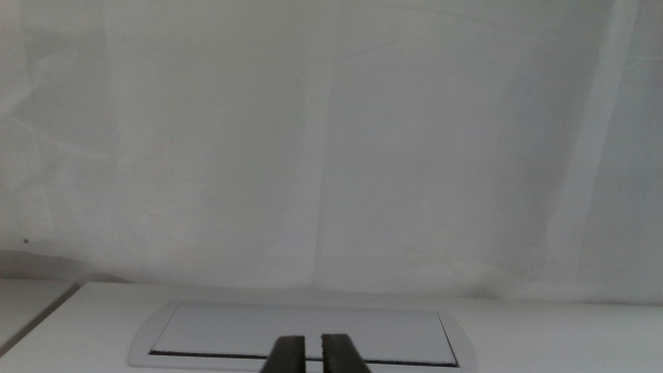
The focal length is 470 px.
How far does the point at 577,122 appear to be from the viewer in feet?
1.69

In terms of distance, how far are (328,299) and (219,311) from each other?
12.7cm

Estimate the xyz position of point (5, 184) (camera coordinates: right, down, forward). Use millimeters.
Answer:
(-376, -5, 534)

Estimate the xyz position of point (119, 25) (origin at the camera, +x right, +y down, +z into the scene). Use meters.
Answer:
(-0.214, -0.162, 0.465)

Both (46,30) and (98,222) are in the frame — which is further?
(98,222)

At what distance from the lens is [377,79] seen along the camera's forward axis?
19.07 inches

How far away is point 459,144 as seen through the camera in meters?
0.52

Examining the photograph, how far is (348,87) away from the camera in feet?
1.60

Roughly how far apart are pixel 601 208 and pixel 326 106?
0.35 metres

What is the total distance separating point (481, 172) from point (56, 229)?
1.646 ft

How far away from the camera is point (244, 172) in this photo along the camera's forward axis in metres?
0.53

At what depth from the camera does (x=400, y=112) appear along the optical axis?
50.0cm

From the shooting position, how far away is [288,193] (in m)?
0.54

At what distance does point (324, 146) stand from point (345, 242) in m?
0.12

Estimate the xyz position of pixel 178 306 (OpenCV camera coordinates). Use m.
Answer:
(-0.177, 0.131, 0.528)

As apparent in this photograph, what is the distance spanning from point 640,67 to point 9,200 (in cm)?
71.5

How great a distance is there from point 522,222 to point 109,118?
48.1 cm

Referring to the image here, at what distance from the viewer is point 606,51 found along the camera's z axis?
1.613 ft

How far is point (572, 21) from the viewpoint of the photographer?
18.75 inches
